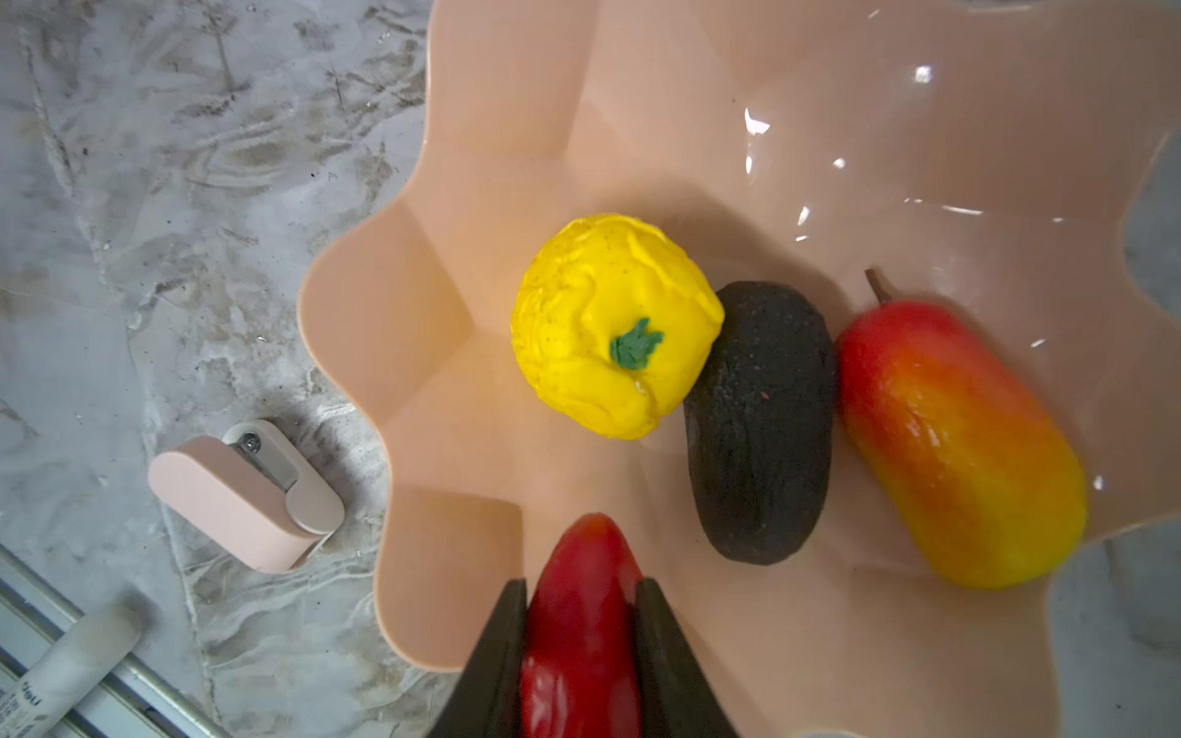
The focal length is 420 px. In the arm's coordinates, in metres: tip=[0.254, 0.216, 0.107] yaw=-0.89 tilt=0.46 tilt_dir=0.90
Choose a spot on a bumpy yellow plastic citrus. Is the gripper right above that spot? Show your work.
Bumpy yellow plastic citrus: at (609, 275)
Spot straight below the gripper: (598, 489)
Error right in the picture ≈ 0.007 m
Error up in the picture ≈ 0.071 m
Picture right, in the arm's axes = (cos(yaw), sin(yaw)) = (cos(-0.89), sin(-0.89)) = (0.629, -0.777)
Picture up, in the arm's axes = (-sin(yaw), cos(yaw)) = (0.777, 0.629)
Move = error right · picture right + error up · picture up = 0.007 · (0.629, -0.777) + 0.071 · (0.777, 0.629) = (0.060, 0.039) m
Target = tip + move = (0.254, 0.216) + (0.060, 0.039) = (0.314, 0.255) m
Distance to move = √(0.060² + 0.039²) = 0.072 m
Lined up (within 0.02 m)? 0.072 ≥ 0.02, so no
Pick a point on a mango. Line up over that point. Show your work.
Mango: at (966, 449)
Spot straight below the gripper: (598, 489)
Error right in the picture ≈ 0.105 m
Error up in the picture ≈ 0.027 m
Picture right, in the arm's axes = (cos(yaw), sin(yaw)) = (cos(-0.89), sin(-0.89)) = (0.629, -0.777)
Picture up, in the arm's axes = (-sin(yaw), cos(yaw)) = (0.777, 0.629)
Move = error right · picture right + error up · picture up = 0.105 · (0.629, -0.777) + 0.027 · (0.777, 0.629) = (0.087, -0.065) m
Target = tip + move = (0.254, 0.216) + (0.087, -0.065) = (0.341, 0.151) m
Distance to move = √(0.087² + (-0.065)²) = 0.109 m
Already lined up (within 0.02 m)? 0.109 ≥ 0.02, so no
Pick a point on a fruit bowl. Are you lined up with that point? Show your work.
Fruit bowl: at (937, 142)
Spot straight below the gripper: (598, 489)
Error right in the picture ≈ 0.111 m
Error up in the picture ≈ 0.115 m
Picture right, in the arm's axes = (cos(yaw), sin(yaw)) = (cos(-0.89), sin(-0.89)) = (0.629, -0.777)
Picture up, in the arm's axes = (-sin(yaw), cos(yaw)) = (0.777, 0.629)
Move = error right · picture right + error up · picture up = 0.111 · (0.629, -0.777) + 0.115 · (0.777, 0.629) = (0.159, -0.014) m
Target = tip + move = (0.254, 0.216) + (0.159, -0.014) = (0.413, 0.202) m
Distance to move = √(0.159² + (-0.014)²) = 0.160 m
Lined up (within 0.02 m)? 0.160 ≥ 0.02, so no
